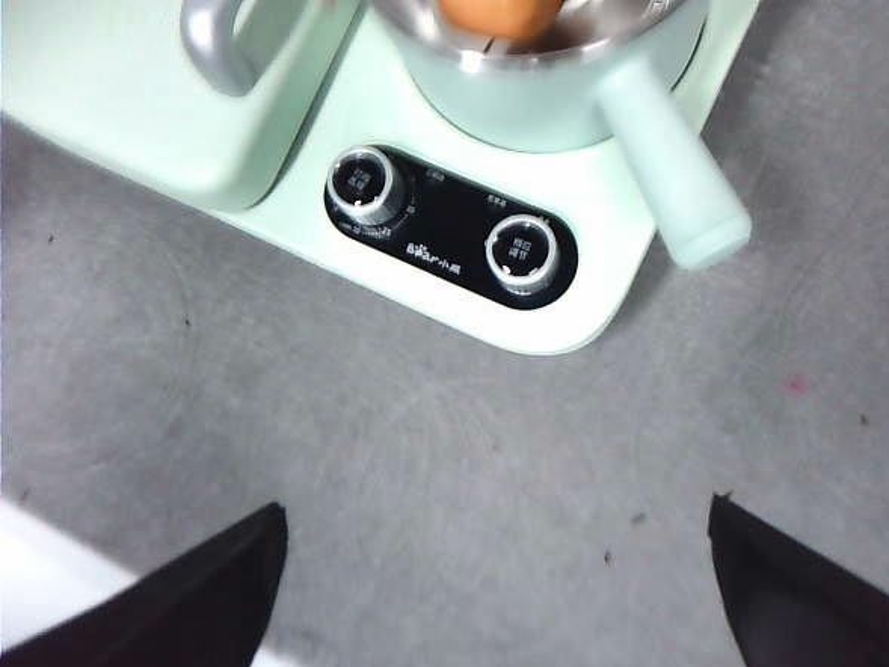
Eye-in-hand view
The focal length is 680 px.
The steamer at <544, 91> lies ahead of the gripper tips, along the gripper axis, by 186 millimetres.
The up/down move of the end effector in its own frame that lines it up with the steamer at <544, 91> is 74 millimetres up.
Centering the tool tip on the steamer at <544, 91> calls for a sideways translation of 19 millimetres to the right.
